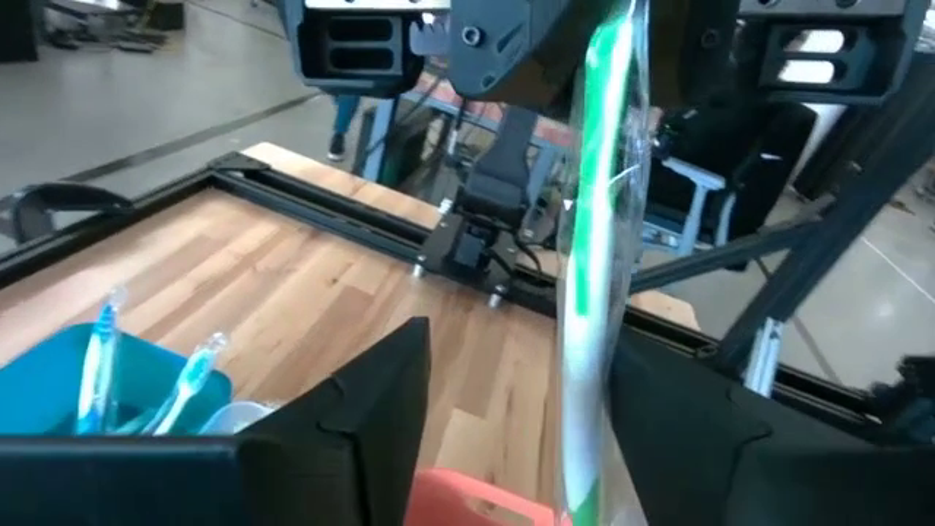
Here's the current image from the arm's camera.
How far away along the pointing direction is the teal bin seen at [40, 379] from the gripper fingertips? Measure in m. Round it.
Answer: 0.17
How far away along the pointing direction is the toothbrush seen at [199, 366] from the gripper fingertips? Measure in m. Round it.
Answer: 0.18
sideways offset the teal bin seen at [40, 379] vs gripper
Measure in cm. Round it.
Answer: 30 to the left
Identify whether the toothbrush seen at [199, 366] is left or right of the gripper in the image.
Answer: left
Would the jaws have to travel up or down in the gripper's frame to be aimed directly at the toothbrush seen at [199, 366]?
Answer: down
